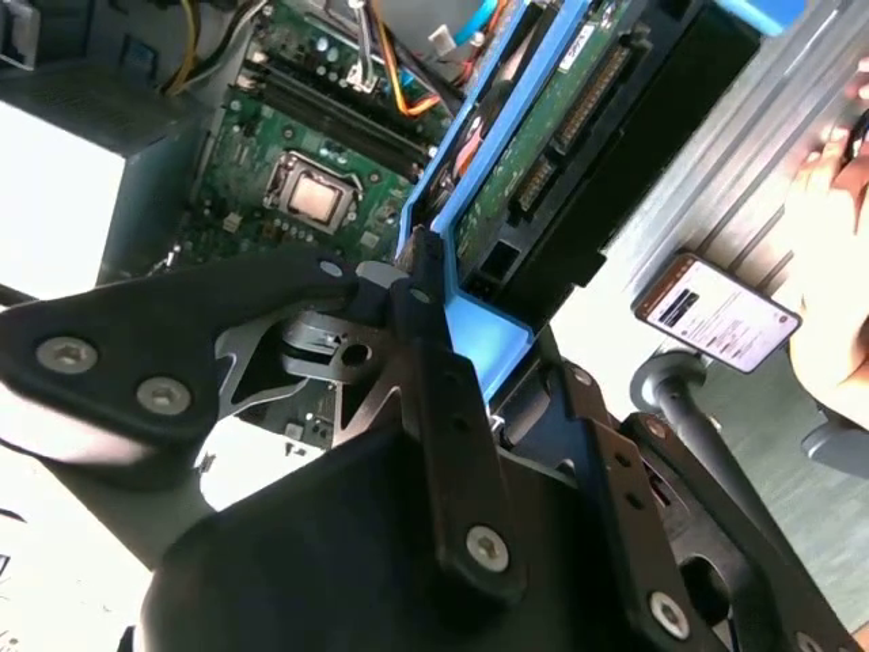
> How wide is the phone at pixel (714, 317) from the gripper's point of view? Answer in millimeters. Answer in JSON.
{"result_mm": 78}
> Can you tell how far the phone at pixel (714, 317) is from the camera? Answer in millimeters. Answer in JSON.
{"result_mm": 517}
